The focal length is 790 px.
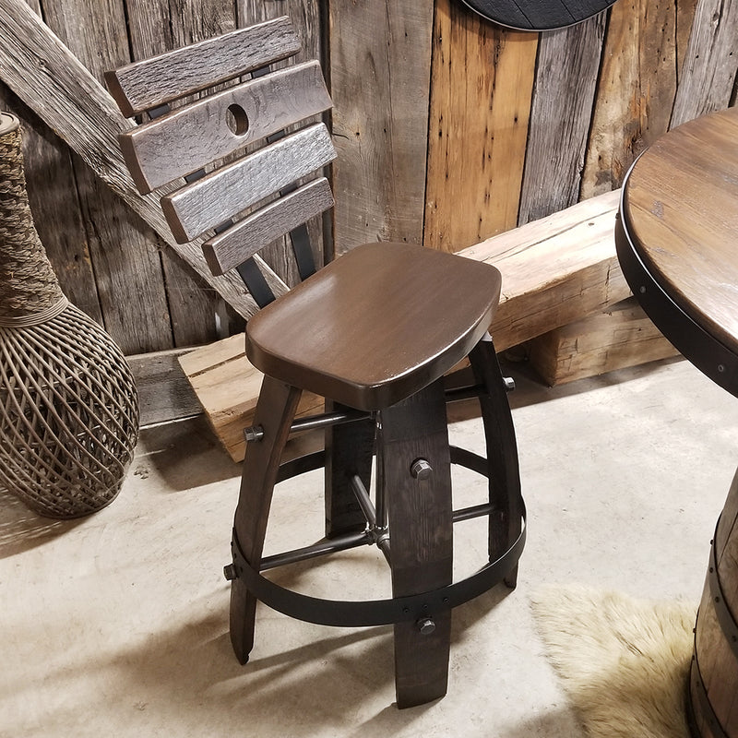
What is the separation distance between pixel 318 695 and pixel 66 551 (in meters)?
0.71

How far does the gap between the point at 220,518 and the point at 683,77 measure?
1.79 m

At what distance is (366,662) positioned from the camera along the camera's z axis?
5.22ft

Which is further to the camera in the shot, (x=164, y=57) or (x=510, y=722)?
(x=510, y=722)

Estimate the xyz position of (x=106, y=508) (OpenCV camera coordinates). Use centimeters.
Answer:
(-65, 35, 196)

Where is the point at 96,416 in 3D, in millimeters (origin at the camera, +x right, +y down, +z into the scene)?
(-619, 108, 1790)

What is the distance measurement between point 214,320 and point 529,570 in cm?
108

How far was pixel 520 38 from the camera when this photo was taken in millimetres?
2027

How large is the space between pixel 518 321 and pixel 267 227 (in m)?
0.96

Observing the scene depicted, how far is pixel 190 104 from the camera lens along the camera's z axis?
1.26 m

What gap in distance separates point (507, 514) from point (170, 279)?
3.59 feet

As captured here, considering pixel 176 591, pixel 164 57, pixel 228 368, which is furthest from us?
pixel 228 368

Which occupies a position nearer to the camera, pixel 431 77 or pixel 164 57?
pixel 164 57

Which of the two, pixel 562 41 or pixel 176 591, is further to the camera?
pixel 562 41

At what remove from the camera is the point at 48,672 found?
157 cm

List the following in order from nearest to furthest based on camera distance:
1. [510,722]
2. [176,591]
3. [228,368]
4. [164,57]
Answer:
[164,57] < [510,722] < [176,591] < [228,368]

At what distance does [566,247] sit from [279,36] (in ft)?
3.62

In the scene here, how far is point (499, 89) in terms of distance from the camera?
2.08m

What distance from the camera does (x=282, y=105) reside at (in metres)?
1.41

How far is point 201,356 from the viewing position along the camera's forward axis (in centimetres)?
212

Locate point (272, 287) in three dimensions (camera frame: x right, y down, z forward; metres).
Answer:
(-0.27, -0.23, 2.18)

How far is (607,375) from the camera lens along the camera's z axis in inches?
95.2

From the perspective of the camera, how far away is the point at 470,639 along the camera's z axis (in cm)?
163
